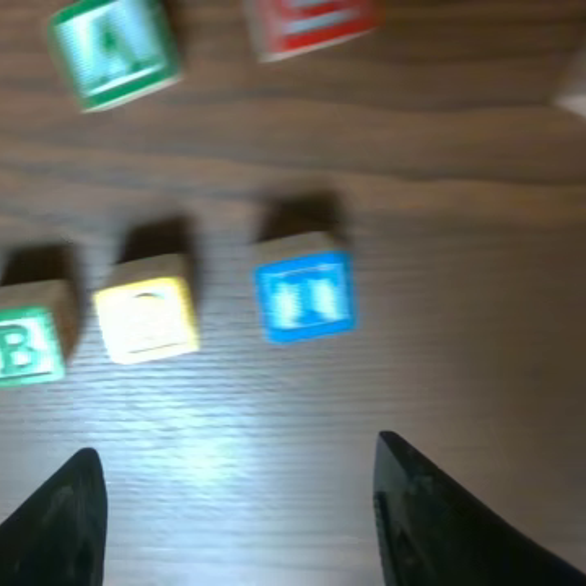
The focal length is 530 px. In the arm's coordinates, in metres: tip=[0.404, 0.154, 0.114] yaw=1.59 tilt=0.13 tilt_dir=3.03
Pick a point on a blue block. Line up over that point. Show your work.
Blue block: pixel (303, 284)
Where the gripper would land: (220, 285)
Error right in the image ≈ 0.028 m
Error up in the image ≈ 0.009 m
Image right, in the arm's axes = (cos(yaw), sin(yaw)) = (cos(1.59), sin(1.59)) = (-0.019, 1.000)
Image up, in the arm's axes = (-sin(yaw), cos(yaw)) = (-1.000, -0.019)
Move = error right * image right + error up * image up = 0.028 * (-0.019, 1.000) + 0.009 * (-1.000, -0.019) = (-0.010, 0.028) m
Target = tip + move = (0.404, 0.154) + (-0.010, 0.028) = (0.394, 0.182) m
Length of the move = sqrt((-0.010)^2 + 0.028^2) = 0.030 m
Lined up before the move (within 0.02 m)? 0.030 >= 0.02, so no
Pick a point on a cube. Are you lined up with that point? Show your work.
Cube: pixel (144, 306)
Where the gripper would land: (220, 285)
Error right in the image ≈ -0.027 m
Error up in the image ≈ 0.001 m
Image right, in the arm's axes = (cos(yaw), sin(yaw)) = (cos(1.59), sin(1.59)) = (-0.019, 1.000)
Image up, in the arm's axes = (-sin(yaw), cos(yaw)) = (-1.000, -0.019)
Move = error right * image right + error up * image up = -0.027 * (-0.019, 1.000) + 0.001 * (-1.000, -0.019) = (0.000, -0.027) m
Target = tip + move = (0.404, 0.154) + (0.000, -0.027) = (0.404, 0.127) m
Length of the move = sqrt(0.000^2 + (-0.027)^2) = 0.027 m
Lined up (within 0.02 m)? 0.027 >= 0.02, so no
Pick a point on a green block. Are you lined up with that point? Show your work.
Green block: pixel (111, 43)
Where the gripper would land: (220, 285)
Error right in the image ≈ -0.033 m
Error up in the image ≈ 0.086 m
Image right, in the arm's axes = (cos(yaw), sin(yaw)) = (cos(1.59), sin(1.59)) = (-0.019, 1.000)
Image up, in the arm's axes = (-sin(yaw), cos(yaw)) = (-1.000, -0.019)
Move = error right * image right + error up * image up = -0.033 * (-0.019, 1.000) + 0.086 * (-1.000, -0.019) = (-0.085, -0.035) m
Target = tip + move = (0.404, 0.154) + (-0.085, -0.035) = (0.319, 0.119) m
Length of the move = sqrt((-0.085)^2 + (-0.035)^2) = 0.092 m
Lined up (within 0.02 m)? 0.092 >= 0.02, so no
